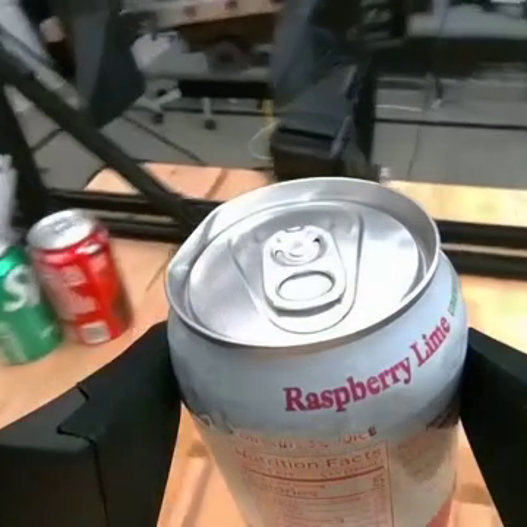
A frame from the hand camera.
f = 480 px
the red can depth estimate: 39.7 centimetres
point-to-point distance the silver-topped canned beverage at <318, 309>–the red can at <66, 239>: 36.9 centimetres
width (the red can): 6.2 centimetres
the red can longest dimension: 12.8 centimetres
